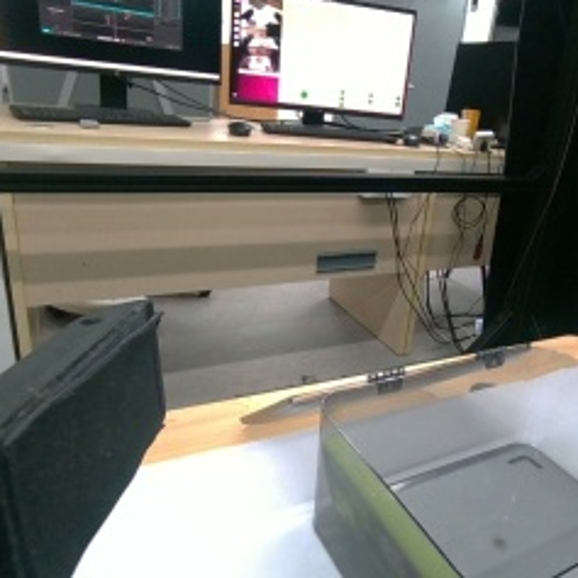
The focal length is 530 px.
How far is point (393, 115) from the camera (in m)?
1.862
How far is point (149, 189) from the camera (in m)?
1.004
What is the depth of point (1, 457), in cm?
5.4
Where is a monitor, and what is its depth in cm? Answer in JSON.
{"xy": [320, 57], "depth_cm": 171.9}
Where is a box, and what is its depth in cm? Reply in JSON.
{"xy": [520, 479], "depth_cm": 43.3}
